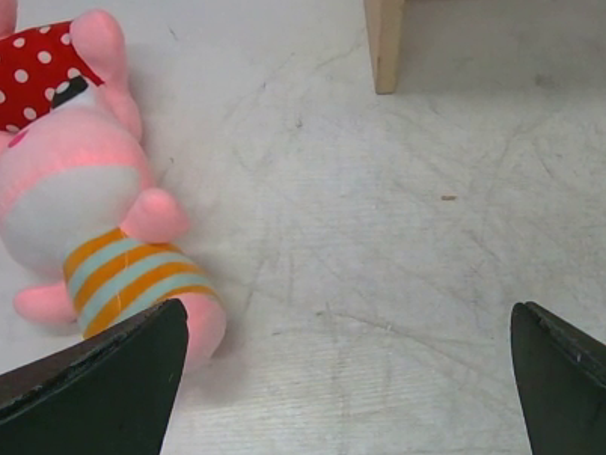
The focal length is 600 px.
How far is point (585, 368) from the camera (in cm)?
9.9
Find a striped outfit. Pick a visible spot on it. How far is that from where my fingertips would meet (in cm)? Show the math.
Where the fingertips would meet: pixel (350, 313), depth ≈ 14.9 cm
Striped outfit: pixel (118, 274), depth ≈ 31.5 cm
Ahead = object depth - fingertip depth = 31.5 - 14.9 = 16.6 cm
Right of the fingertips ≈ -13.0 cm
Down from the fingertips ≈ -0.1 cm
Distance = sqrt(ahead^2 + right^2 + down^2) = sqrt(16.6^2 + (-13.0)^2 + (-0.1)^2) = 21.1 cm
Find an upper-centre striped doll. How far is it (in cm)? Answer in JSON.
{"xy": [83, 216], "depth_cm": 31.8}
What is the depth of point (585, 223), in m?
0.42
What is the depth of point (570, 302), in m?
0.40
